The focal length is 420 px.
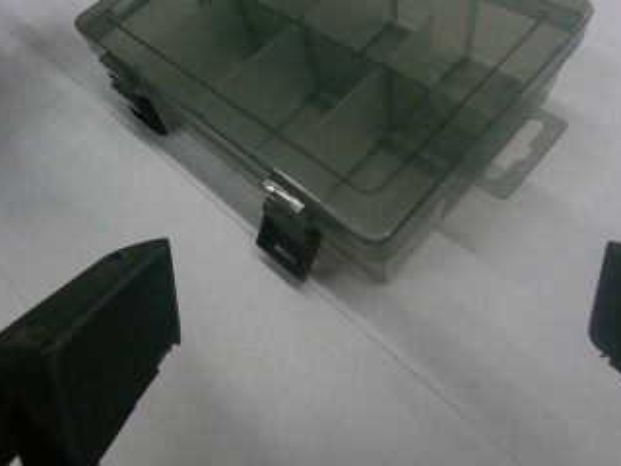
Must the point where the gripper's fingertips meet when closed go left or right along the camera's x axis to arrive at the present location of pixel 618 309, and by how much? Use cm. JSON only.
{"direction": "right", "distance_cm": 4.4}

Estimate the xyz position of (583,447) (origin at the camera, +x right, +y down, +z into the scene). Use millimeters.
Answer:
(89, 71, 131)

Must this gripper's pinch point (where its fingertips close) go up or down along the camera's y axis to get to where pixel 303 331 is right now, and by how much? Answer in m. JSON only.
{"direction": "down", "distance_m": 0.033}

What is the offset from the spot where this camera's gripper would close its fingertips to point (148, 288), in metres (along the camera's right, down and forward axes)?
(-0.048, 0.004, -0.029)

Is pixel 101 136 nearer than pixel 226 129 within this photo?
No

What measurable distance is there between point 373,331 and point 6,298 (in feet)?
0.56

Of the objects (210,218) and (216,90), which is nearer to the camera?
(216,90)

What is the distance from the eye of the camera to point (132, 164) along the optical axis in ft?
0.75

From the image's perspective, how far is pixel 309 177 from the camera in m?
0.15

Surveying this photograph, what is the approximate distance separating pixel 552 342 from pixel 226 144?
0.14 meters

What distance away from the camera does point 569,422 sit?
0.14 metres

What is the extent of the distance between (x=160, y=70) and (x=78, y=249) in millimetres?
94

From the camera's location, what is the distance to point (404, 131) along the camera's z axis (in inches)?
7.54

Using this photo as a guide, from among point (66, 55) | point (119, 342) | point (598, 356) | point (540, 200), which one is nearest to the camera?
point (119, 342)

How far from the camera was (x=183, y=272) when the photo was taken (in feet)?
0.63

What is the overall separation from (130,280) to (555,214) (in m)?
0.16

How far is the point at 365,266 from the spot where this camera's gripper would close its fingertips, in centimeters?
5.6

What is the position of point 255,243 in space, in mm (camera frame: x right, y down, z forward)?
(-24, 5, 192)

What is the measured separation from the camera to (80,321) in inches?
2.52

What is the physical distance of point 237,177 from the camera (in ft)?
0.69

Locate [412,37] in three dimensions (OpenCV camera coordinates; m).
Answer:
(0.042, -0.080, 0.170)

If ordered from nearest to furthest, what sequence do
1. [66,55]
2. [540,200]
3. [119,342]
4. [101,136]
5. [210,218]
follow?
[119,342] < [540,200] < [210,218] < [101,136] < [66,55]

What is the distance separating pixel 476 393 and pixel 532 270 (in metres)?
0.05

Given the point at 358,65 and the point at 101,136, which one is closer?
the point at 358,65

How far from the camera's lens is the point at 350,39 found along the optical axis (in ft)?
0.72

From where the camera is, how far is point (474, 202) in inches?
6.99

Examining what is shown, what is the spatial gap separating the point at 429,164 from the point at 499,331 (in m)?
0.07
